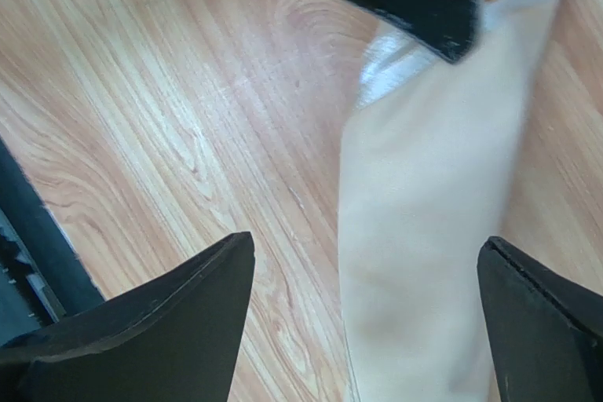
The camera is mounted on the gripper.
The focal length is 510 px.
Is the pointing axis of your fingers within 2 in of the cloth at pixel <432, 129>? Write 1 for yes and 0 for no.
1
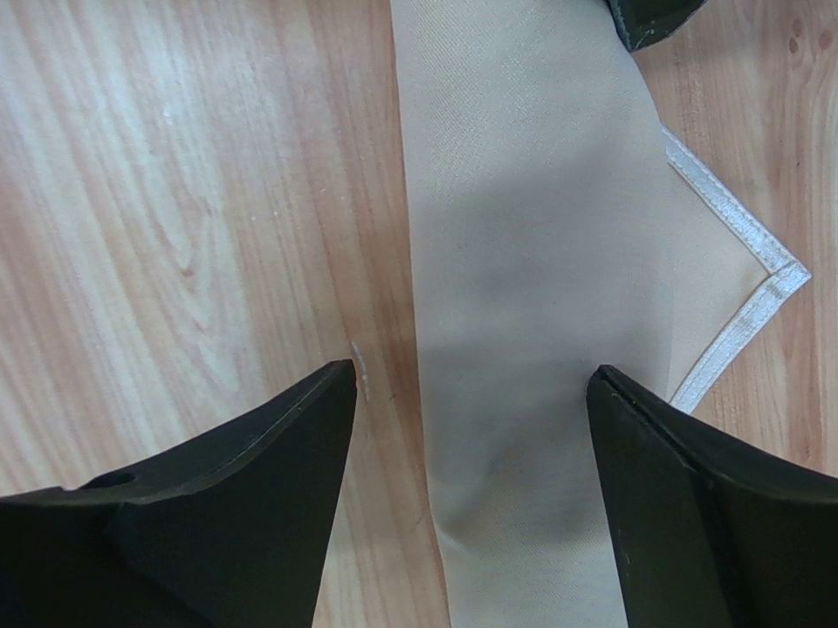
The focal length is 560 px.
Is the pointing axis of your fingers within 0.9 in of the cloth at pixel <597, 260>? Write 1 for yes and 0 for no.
0
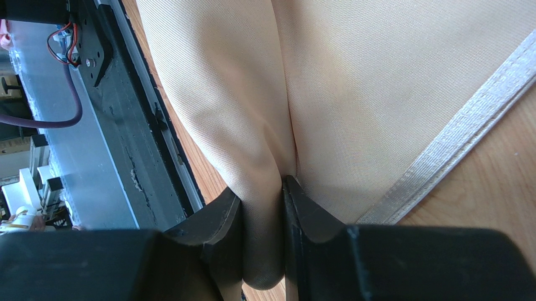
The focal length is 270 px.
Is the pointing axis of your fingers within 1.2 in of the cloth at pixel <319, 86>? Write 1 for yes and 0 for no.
0
